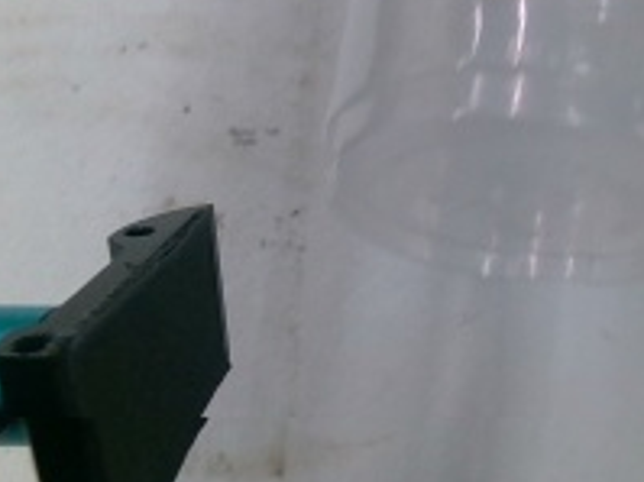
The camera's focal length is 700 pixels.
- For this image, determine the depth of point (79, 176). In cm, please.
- Point (79, 176) sits about 23.7 centimetres away.
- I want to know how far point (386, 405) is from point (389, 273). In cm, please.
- Roughly 4.0 centimetres in a straight line.
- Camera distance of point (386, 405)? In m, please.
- Estimated at 0.210 metres.
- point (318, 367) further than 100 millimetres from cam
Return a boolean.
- true
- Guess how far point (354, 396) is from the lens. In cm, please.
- About 21.2 centimetres from the camera.
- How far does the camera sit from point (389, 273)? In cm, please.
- It's 21.6 centimetres away.
